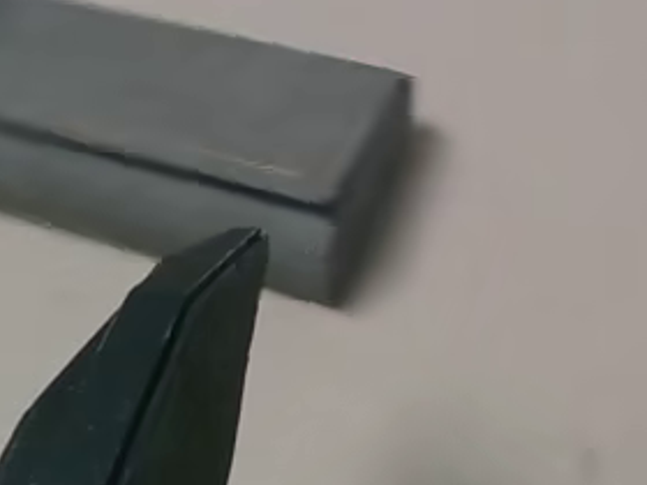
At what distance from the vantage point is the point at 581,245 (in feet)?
0.711

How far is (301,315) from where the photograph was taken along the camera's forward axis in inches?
8.40

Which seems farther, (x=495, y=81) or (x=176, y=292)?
(x=495, y=81)

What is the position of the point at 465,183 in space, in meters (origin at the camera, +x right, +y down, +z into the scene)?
(0.037, -0.015, 0.232)

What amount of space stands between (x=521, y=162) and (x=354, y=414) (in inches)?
3.21

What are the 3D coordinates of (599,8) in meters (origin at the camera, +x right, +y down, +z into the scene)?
(0.084, -0.071, 0.266)

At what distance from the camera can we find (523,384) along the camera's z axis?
19.7cm

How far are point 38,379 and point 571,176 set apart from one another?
0.137 metres

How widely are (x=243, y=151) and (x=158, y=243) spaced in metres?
0.037

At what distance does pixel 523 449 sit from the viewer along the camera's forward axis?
188 mm

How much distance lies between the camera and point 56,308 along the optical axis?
221 mm

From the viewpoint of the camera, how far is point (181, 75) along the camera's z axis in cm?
22.4

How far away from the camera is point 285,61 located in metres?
0.224

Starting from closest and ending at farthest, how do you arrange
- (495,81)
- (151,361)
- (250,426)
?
1. (151,361)
2. (250,426)
3. (495,81)

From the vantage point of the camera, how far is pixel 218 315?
0.108 metres

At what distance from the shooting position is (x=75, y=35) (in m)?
0.238

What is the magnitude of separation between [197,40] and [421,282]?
84mm

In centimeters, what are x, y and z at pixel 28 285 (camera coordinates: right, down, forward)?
(-7.0, 1.0, 22.6)

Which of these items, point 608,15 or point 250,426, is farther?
point 608,15

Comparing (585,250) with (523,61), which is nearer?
(585,250)

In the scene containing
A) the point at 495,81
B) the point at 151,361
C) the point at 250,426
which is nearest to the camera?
the point at 151,361

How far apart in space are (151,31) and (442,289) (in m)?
0.100
